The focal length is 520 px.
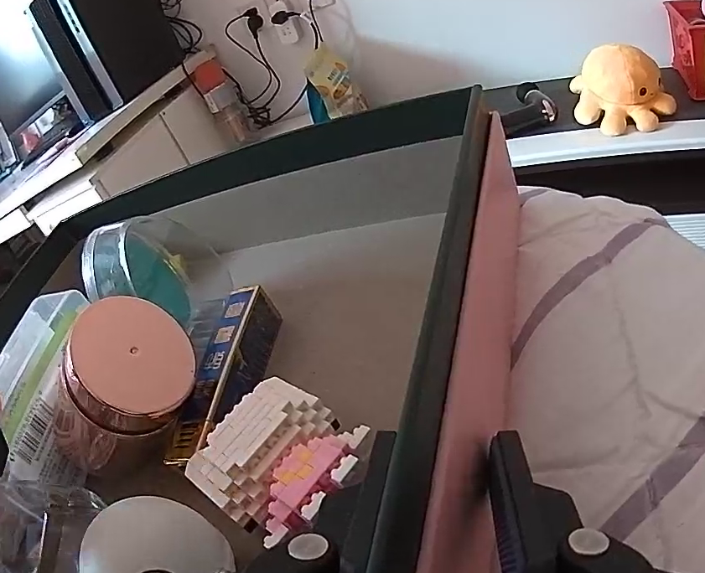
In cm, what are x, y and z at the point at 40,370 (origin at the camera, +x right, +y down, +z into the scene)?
(-11.8, 2.8, 16.7)

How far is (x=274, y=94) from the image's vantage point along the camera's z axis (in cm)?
127.5

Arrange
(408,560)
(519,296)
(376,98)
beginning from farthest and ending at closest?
1. (376,98)
2. (519,296)
3. (408,560)

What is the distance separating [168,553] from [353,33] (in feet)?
3.983

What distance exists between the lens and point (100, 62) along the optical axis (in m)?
0.977

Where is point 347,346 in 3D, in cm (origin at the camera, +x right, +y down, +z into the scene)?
(-0.2, 2.1, 18.5)

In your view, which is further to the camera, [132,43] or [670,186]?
[132,43]

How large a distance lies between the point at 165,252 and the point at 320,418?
0.101 m

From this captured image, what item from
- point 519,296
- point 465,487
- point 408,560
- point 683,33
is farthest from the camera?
point 683,33

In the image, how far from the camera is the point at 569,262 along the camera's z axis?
17.0 cm

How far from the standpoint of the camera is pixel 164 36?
1.139 m

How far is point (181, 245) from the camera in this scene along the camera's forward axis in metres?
0.208

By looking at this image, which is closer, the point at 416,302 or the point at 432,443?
the point at 432,443

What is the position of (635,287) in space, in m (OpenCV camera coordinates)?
(0.091, -0.001, 0.150)

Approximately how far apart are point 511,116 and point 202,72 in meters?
0.766

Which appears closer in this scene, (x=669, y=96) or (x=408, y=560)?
(x=408, y=560)

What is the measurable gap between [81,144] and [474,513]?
1.059 m

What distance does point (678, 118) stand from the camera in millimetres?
751

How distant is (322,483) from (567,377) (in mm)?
75

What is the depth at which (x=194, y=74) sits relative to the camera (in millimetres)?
1181

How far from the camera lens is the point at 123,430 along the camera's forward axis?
0.146m

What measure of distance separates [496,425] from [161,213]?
221 millimetres

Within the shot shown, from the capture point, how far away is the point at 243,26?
3.853 feet
